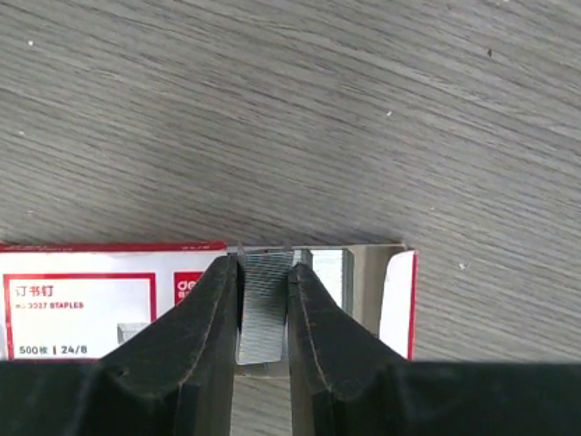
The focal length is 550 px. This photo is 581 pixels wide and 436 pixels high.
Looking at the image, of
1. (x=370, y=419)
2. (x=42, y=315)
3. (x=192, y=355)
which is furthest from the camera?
(x=42, y=315)

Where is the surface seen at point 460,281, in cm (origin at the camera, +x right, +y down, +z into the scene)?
(5.3, 2.0, 17.5)

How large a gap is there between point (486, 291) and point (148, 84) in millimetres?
122

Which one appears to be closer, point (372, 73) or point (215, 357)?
point (215, 357)

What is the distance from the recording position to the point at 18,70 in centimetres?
15.3

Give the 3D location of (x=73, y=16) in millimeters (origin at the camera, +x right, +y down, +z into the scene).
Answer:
(-62, -58, 153)

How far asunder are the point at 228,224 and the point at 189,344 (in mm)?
80

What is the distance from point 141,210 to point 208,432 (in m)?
0.100

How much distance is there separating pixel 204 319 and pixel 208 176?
0.234 feet

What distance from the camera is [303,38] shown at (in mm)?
160

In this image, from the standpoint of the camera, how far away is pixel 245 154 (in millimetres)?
163

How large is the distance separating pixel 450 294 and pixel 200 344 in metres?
0.109

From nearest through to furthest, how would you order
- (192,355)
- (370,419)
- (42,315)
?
1. (370,419)
2. (192,355)
3. (42,315)

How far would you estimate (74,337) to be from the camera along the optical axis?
153 mm

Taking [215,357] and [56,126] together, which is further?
[56,126]

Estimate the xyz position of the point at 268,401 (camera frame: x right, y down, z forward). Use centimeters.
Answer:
(-0.7, 5.8, 17.4)

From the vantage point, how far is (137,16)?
0.155m

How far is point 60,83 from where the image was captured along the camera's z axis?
15.5 centimetres

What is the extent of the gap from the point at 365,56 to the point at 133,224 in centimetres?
8.5

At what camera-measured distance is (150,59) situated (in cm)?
15.7

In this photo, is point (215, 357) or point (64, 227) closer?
point (215, 357)

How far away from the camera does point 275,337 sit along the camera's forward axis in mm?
145

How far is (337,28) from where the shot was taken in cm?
16.1
